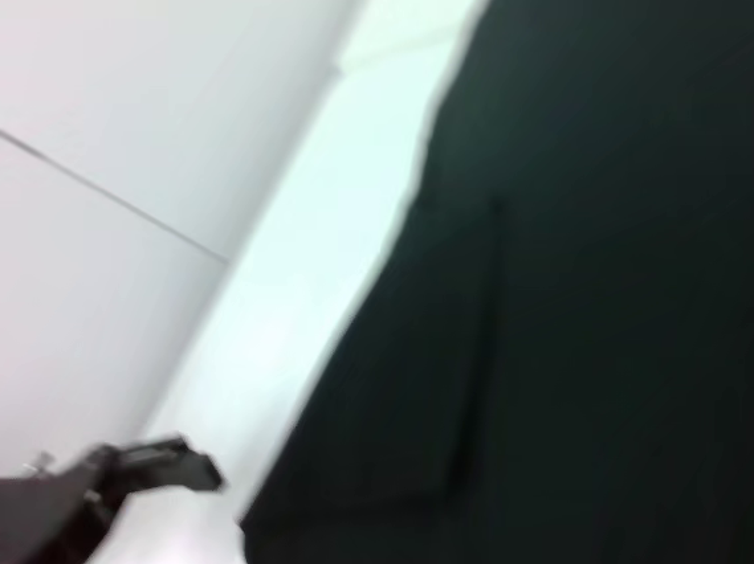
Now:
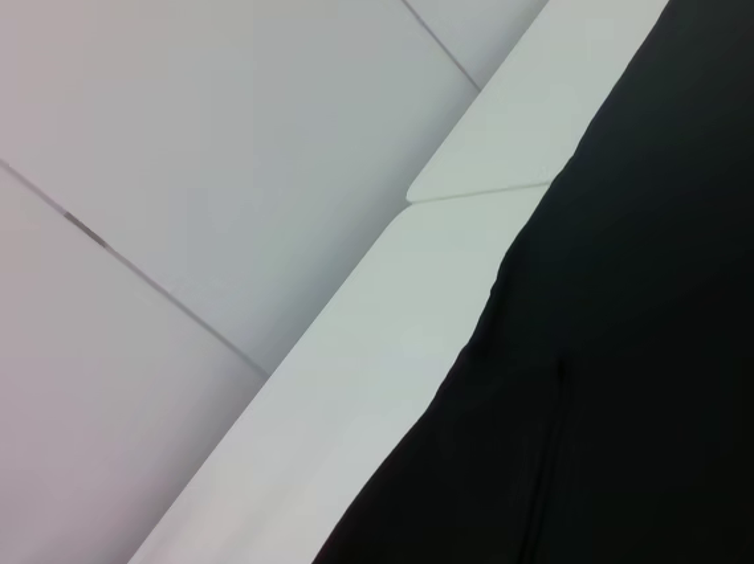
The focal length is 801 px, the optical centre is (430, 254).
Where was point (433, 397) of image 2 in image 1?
[384, 252]
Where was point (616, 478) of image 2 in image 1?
[551, 290]
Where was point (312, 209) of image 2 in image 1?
[245, 92]
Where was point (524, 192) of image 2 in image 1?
[449, 41]
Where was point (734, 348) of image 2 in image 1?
[647, 154]
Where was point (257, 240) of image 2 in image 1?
[195, 131]
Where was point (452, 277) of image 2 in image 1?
[390, 137]
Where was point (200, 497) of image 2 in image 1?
[186, 382]
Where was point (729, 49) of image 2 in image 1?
out of view
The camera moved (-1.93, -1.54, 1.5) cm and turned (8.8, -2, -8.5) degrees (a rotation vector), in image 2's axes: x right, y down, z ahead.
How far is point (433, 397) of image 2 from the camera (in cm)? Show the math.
Match in image 1: (384, 252)
Lens distortion: small
Corrected for the turn = (384, 252) rotated by (-8.8, 2, 8.5) degrees = (403, 371)
Disparity in x = 403 - 433 = -30 px
Pixels from centre = 403 - 430 = -27 px
Depth = (focal length · move right - pixels from centre · move ahead) / disparity = (801 · (-1.93) - (-27) · 1.5) / (-30) = (-1545.93 - (-40.5)) / (-30) = -1505.43 / (-30) = 50.2 cm
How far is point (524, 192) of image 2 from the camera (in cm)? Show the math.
Match in image 1: (449, 41)
Lens distortion: small
Corrected for the turn = (449, 41) rotated by (-8.8, 2, 8.5) degrees = (498, 175)
Disparity in x = 498 - 524 = -26 px
Pixels from centre = 498 - 430 = 68 px
Depth = (focal length · move right - pixels from centre · move ahead) / disparity = (801 · (-1.93) - 68 · 1.5) / (-26) = (-1545.93 - 102) / (-26) = -1647.93 / (-26) = 63.4 cm
